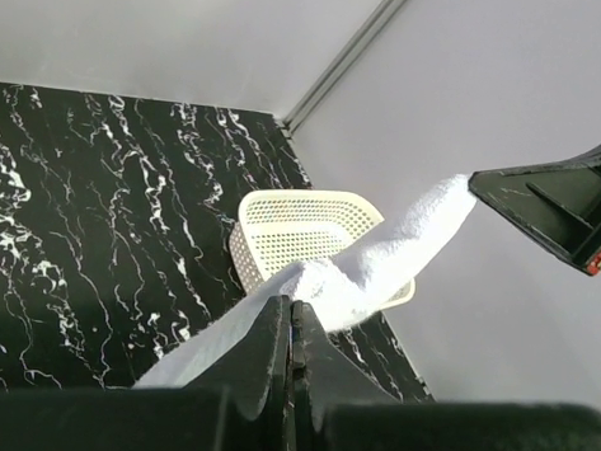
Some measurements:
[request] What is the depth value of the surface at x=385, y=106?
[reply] Estimated at 100.7 cm.
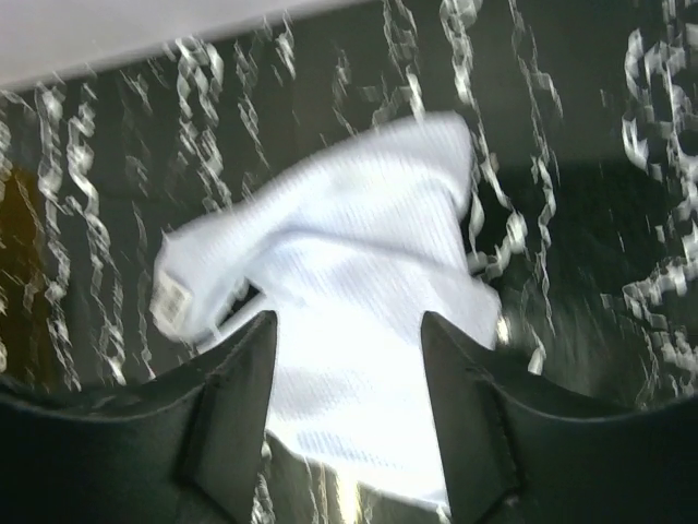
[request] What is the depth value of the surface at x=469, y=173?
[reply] Estimated at 28.3 cm.
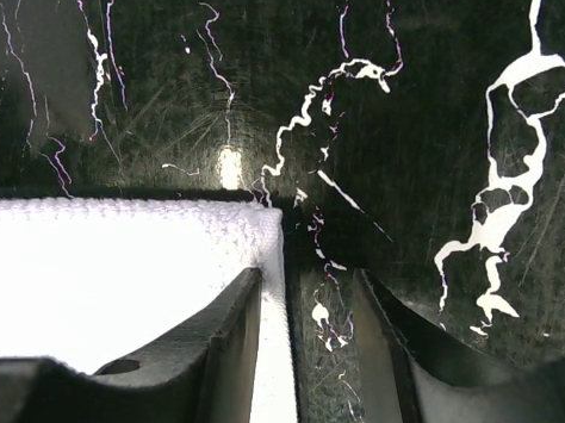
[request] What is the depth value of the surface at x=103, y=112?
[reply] Estimated at 15.7 cm.
